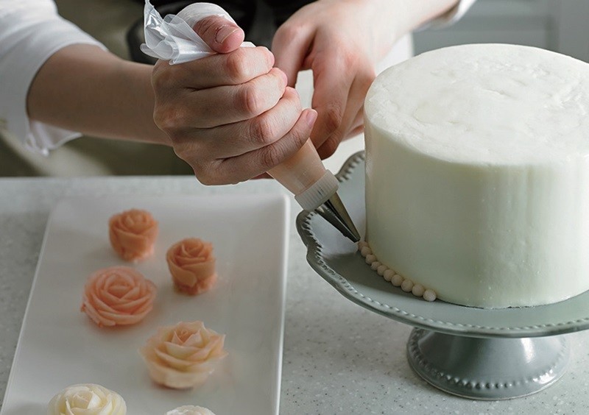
The camera is separated from the cake stand base at pixel (487, 363) by 78.6 cm.
Depth-wise, of the point at (177, 298) and the point at (216, 48), the nearer is the point at (216, 48).
Seen from the camera, the piped rosette at pixel (182, 355) lies at a depth of 78.2 cm.
In this image, the depth of the metal piping tip at pixel (339, 217) is roughly 80.2 cm.
The straight-line distance between the point at (503, 176) and the metal piping tip at pixel (339, 217) is 13.5 cm.
The camera sees the point at (572, 236) at a depth of 72.8 cm.
